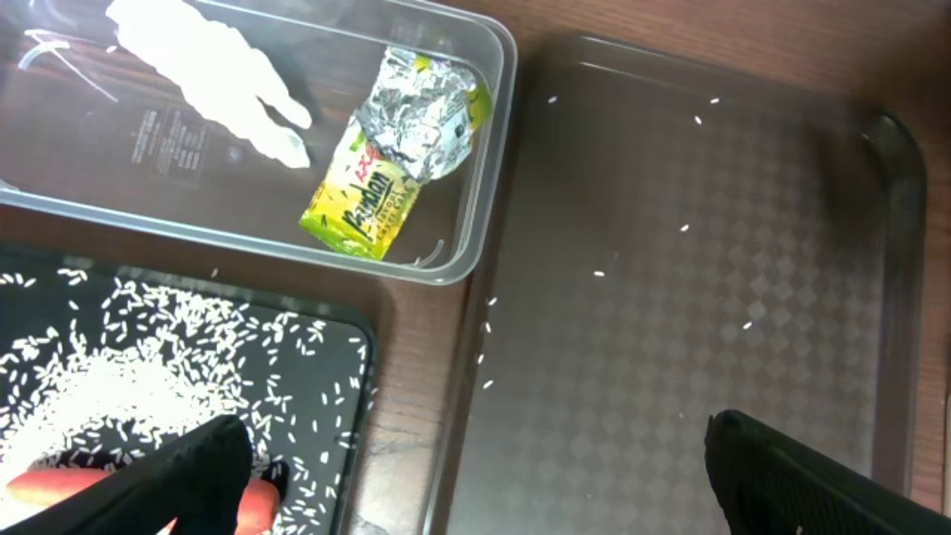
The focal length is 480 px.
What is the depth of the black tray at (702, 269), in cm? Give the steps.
Actual span ≈ 31.0 cm
Edge pixels: (472, 282), (917, 310)
Apparent span = √((917 − 472)² + (310 − 282)²) = 446 px
Depth = focal length × actual span / apparent span = 480 × 31.0 / 446 = 33.4 cm
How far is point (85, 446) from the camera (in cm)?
27.4
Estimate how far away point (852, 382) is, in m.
0.321
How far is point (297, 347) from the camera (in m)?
0.290
